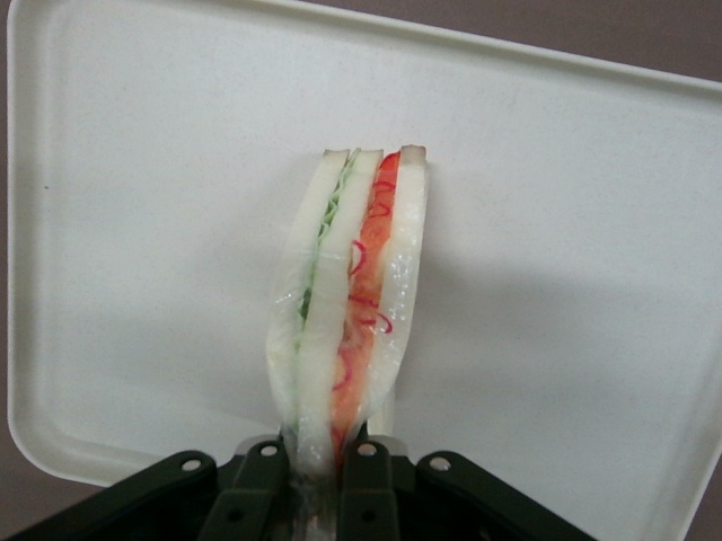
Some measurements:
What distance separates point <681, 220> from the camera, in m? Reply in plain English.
From the lens, point <681, 220> is about 0.208 metres away.

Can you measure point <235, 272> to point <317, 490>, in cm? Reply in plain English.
The straight-line distance between point <235, 272> and point <317, 490> is 13.6 centimetres.

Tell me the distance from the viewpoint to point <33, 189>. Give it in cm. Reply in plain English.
The camera is separated from point <33, 189> by 22.4 centimetres.

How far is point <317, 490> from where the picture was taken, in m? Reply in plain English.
Seen from the camera, point <317, 490> lies at a depth of 0.120 metres.

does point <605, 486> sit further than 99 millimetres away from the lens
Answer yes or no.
yes

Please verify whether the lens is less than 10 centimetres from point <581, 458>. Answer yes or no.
no

